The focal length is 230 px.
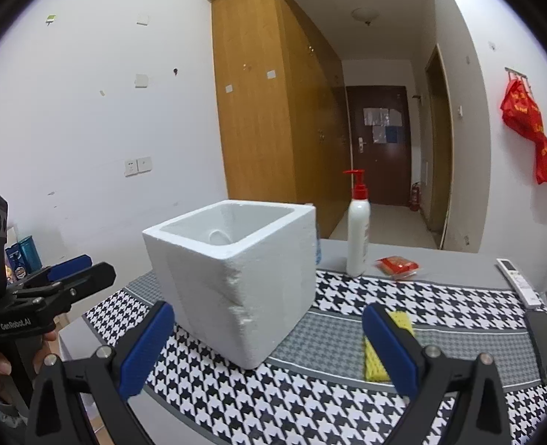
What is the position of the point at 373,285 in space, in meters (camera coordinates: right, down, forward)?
(0.187, 0.113, 0.379)

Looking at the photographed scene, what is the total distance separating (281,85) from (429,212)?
232.4 cm

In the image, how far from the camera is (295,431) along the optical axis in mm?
150

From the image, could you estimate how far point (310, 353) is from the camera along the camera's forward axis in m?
0.25

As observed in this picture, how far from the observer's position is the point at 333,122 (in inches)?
96.27

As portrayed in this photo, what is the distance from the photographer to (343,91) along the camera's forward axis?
3145 millimetres

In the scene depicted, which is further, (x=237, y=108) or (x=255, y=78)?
(x=237, y=108)

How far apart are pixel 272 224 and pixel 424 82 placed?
323.1cm

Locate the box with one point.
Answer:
(238,282)

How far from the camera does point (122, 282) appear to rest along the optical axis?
3.356ft

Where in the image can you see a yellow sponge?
[375, 359]

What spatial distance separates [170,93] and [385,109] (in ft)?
10.77

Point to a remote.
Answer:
(517, 282)

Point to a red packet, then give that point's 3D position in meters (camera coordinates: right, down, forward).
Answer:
[395, 265], at (0.239, 0.081, 0.388)

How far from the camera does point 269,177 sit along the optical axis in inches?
62.80

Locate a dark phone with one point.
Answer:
(544, 340)

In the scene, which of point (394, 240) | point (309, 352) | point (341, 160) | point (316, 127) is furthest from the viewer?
point (341, 160)

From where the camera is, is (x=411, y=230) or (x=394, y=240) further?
(x=411, y=230)

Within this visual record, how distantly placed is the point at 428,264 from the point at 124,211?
1.31 meters

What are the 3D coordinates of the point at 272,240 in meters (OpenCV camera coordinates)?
(-0.001, 0.018, 0.226)

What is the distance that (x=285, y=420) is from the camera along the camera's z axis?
0.539 ft

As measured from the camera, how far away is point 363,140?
3419 mm
